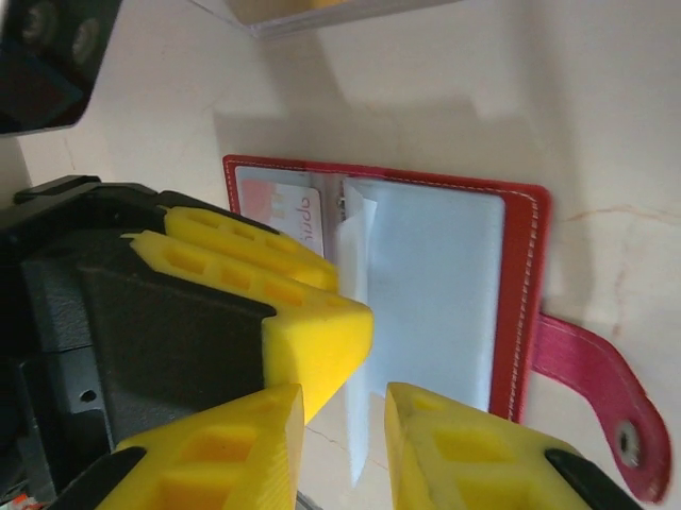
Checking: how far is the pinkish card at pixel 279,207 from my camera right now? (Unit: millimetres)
190 millimetres.

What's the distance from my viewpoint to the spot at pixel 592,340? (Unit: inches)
4.7 inches.

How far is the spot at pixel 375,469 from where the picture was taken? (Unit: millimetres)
217 millimetres.

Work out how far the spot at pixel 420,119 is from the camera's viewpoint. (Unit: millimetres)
137 millimetres.

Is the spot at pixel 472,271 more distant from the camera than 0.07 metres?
Yes.

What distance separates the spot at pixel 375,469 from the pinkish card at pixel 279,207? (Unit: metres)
0.144 metres.

